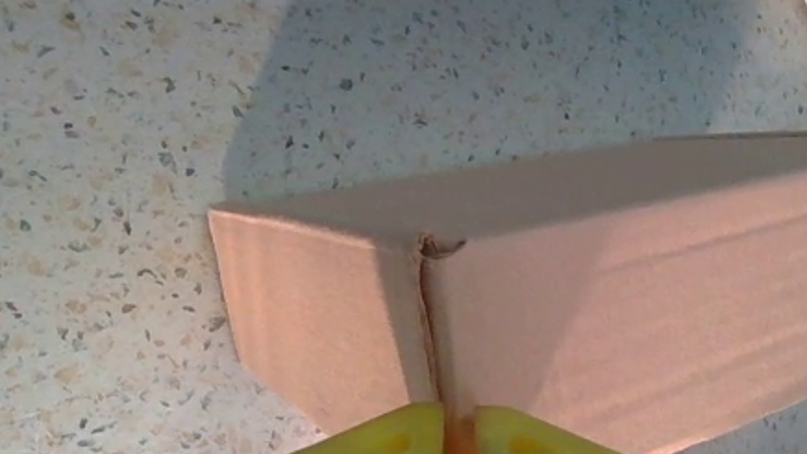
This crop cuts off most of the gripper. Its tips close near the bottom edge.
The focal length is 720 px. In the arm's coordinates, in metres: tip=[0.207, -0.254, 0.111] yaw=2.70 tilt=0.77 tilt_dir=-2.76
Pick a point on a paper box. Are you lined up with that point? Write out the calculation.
Paper box: pixel (648, 295)
Going straight down, the gripper lands at: (329, 385)
Offset right in the picture ≈ 0.033 m
Offset up in the picture ≈ 0.018 m
Picture right, in the arm's axes = (cos(yaw), sin(yaw)) = (cos(2.70), sin(2.70)) = (-0.904, 0.427)
Picture up, in the arm's axes = (-sin(yaw), cos(yaw)) = (-0.427, -0.904)
Move = offset right × picture right + offset up × picture up = 0.033 × (-0.904, 0.427) + 0.018 × (-0.427, -0.904) = (-0.038, -0.002) m
Goal = tip + move = (0.207, -0.254) + (-0.038, -0.002) = (0.169, -0.256) m
Distance to move = √((-0.038)² + (-0.002)²) = 0.038 m
Lined up (within 0.02 m)? 0.038 ≥ 0.02, so no
